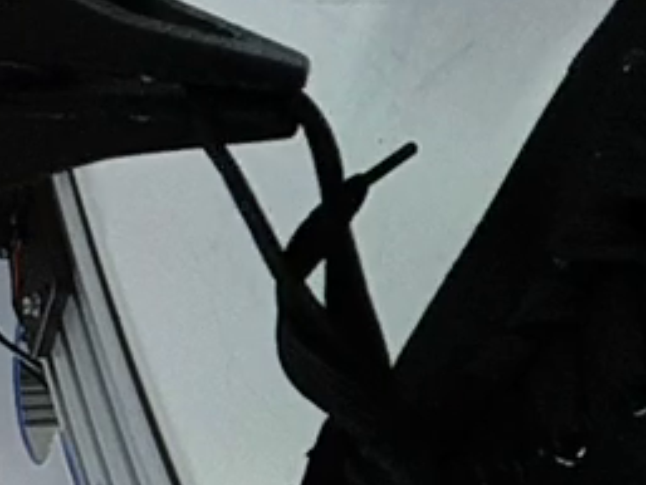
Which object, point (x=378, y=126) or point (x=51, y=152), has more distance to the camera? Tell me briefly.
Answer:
Looks like point (x=378, y=126).
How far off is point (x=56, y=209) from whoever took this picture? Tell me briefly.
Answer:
Roughly 482 mm from the viewpoint.
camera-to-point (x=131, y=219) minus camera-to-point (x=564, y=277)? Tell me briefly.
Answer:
By about 277 mm.
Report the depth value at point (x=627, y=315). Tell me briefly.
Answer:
Maybe 129 mm.
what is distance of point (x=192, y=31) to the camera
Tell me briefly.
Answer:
Roughly 145 mm from the viewpoint.
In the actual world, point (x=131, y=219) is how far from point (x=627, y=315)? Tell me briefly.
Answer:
326 mm
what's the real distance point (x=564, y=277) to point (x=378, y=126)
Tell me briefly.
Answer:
Approximately 127 mm.
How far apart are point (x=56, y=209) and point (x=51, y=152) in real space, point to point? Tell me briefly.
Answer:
That's roughly 358 mm.
